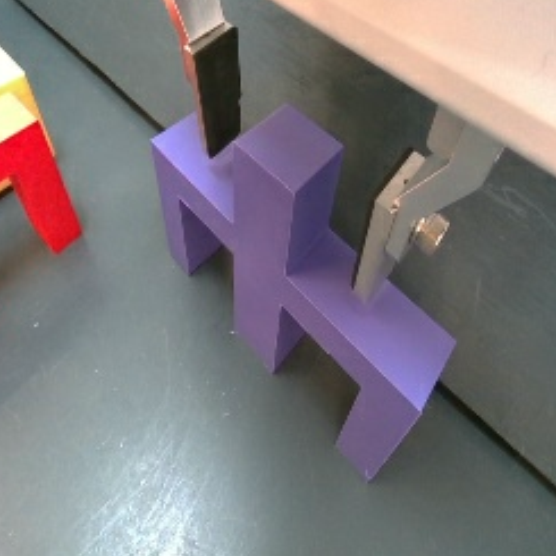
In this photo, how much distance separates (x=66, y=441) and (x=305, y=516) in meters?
0.121

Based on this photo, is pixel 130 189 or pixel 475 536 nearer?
pixel 475 536

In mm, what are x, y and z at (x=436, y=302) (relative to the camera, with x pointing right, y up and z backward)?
(87, -10, -196)

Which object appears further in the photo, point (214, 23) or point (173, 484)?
point (173, 484)

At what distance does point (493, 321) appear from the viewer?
0.184 metres

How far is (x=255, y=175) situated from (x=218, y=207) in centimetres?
3.6

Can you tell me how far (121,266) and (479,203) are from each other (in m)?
0.211

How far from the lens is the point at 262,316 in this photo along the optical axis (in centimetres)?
17.7

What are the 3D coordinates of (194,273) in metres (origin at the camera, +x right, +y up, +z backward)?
(-0.054, 0.002, -0.227)

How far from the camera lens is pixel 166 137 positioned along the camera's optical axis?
182mm

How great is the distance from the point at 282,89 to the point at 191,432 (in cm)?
16.8

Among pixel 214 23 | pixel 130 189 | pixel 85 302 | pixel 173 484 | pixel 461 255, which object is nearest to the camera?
pixel 214 23

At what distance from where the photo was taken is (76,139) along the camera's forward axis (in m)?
0.280

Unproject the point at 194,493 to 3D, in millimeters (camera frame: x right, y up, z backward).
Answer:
(-40, -77, -167)

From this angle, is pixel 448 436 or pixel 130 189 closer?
pixel 448 436

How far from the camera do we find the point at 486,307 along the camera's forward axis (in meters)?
0.185

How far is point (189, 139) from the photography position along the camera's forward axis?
7.19 inches

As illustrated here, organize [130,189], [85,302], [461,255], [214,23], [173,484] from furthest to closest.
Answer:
[130,189]
[85,302]
[461,255]
[173,484]
[214,23]

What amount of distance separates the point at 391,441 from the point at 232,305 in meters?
0.111

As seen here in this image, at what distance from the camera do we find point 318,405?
7.60 inches

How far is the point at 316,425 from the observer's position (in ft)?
0.616

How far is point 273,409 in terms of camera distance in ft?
0.622

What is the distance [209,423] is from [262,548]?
2.00 inches
